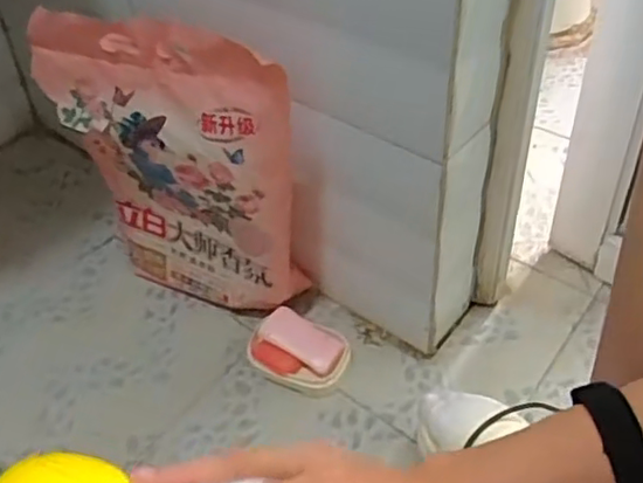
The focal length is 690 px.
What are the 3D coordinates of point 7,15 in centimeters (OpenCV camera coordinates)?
(-51.7, -37.1, 110.0)

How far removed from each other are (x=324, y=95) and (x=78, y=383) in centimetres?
47.6

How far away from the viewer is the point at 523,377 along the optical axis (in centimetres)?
84.3

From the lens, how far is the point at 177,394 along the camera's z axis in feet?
2.826

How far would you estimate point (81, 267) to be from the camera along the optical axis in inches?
39.97

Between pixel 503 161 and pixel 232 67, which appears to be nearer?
pixel 232 67

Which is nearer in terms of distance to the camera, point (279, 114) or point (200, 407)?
point (279, 114)

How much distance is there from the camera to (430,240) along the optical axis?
737mm

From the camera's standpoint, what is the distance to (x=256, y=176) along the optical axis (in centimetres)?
72.3

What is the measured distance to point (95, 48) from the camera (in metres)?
0.703

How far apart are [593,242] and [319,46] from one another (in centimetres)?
47.6

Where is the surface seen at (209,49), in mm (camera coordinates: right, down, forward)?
(-108, -185, 649)

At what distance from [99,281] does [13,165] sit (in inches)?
15.01

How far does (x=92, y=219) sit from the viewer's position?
1.096 metres

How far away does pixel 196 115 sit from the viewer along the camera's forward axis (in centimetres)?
70.0

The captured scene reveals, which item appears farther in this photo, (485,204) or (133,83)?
(485,204)

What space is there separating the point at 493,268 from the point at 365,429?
250mm

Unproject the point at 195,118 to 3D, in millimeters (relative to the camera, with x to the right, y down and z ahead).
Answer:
(-130, -128, 703)

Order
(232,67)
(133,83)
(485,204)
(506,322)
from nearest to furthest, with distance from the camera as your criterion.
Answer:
(232,67)
(133,83)
(485,204)
(506,322)

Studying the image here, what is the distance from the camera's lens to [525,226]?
3.376ft

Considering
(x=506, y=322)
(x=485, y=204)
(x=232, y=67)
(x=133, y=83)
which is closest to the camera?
(x=232, y=67)

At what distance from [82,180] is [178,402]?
19.40 inches

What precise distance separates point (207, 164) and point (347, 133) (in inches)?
5.97
